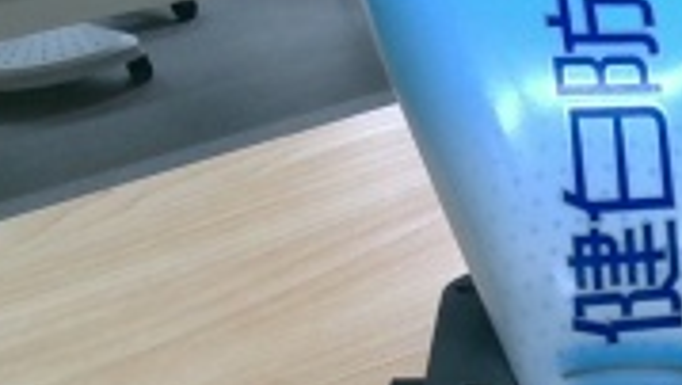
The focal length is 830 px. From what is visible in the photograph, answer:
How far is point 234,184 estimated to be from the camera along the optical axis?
1.366 ft

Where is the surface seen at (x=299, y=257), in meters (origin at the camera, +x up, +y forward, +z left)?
(-0.028, 0.360, 0.017)

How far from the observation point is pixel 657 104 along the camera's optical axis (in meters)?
0.080

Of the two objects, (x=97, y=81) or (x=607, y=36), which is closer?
(x=607, y=36)

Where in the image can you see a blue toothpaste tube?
(596, 154)

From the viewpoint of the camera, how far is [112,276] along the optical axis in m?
0.367

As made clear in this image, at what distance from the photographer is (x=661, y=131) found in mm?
79

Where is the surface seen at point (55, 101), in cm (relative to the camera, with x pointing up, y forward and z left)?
(19.6, 205.8, 62.5)

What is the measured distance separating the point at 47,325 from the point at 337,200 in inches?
5.15

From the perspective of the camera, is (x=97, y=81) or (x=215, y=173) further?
(x=97, y=81)

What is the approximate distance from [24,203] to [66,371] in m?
1.451

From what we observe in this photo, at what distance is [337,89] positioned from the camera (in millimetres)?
1939

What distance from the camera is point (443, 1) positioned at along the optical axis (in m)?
0.085

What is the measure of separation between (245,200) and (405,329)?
4.89 inches

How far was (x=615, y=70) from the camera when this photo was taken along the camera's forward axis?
3.17 inches

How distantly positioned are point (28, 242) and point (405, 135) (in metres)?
0.182

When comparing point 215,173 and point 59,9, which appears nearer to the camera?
point 215,173

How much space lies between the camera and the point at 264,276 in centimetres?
35.2
